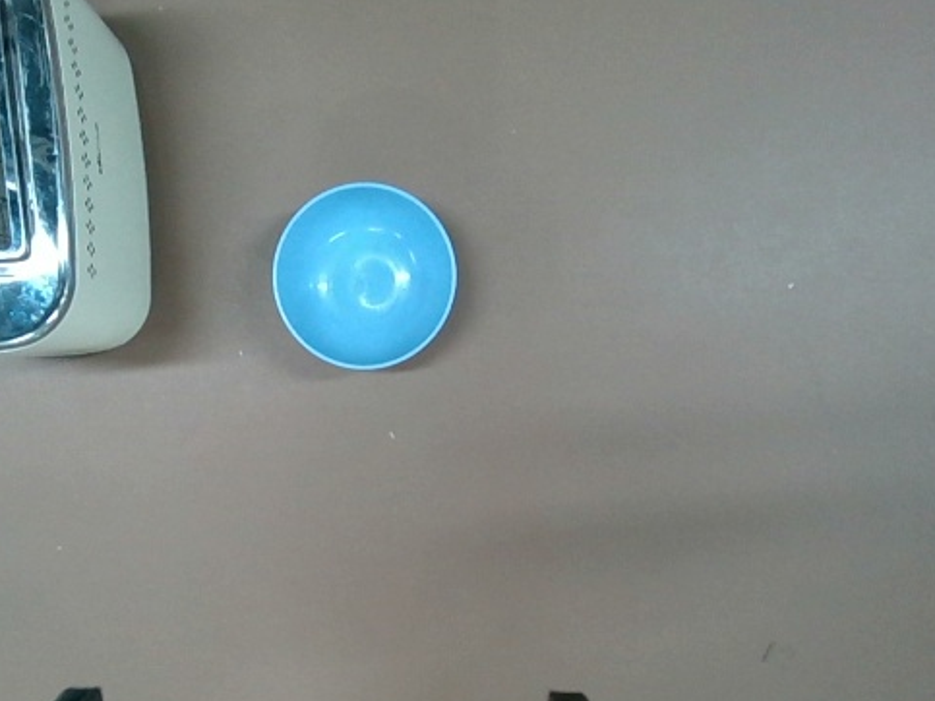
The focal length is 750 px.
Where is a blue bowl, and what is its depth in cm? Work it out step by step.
Pixel: (362, 275)
Edges: (364, 184), (364, 368)
Span in the image = 368 - 184 = 184 px
Physical span ≈ 13.5 cm
Depth = focal length · physical span / span in the image = 750 · 13.5 / 184 = 55.0 cm
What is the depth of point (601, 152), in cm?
58.7
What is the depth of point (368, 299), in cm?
58.6
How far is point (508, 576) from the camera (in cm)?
63.2
